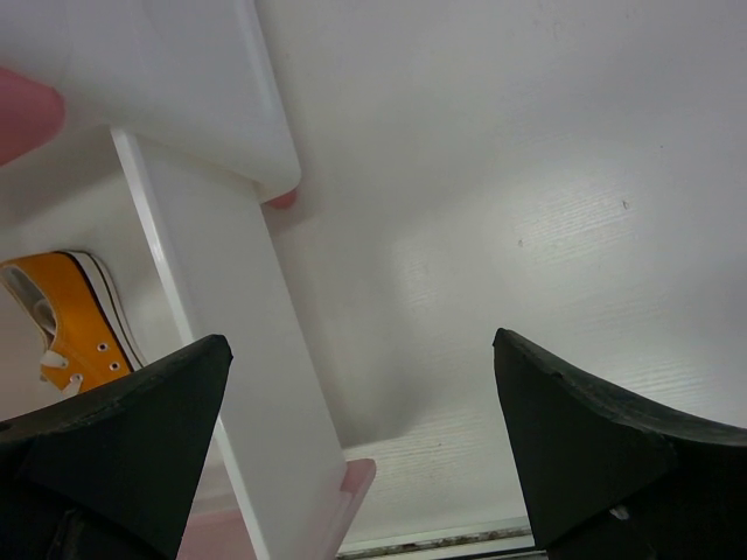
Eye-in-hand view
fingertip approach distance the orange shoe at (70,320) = 15 centimeters.
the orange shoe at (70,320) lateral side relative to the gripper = Left.
